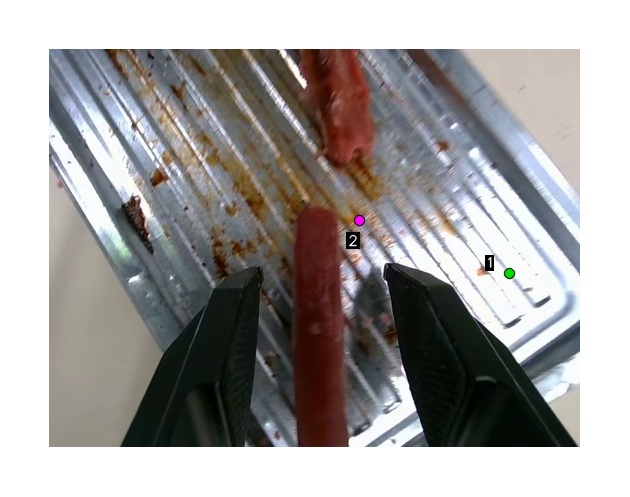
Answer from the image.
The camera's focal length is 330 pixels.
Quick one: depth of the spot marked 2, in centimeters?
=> Estimated at 11.7 cm.
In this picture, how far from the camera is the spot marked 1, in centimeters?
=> About 11.6 cm.
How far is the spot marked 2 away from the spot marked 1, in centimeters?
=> Best guess: 5.8 cm.
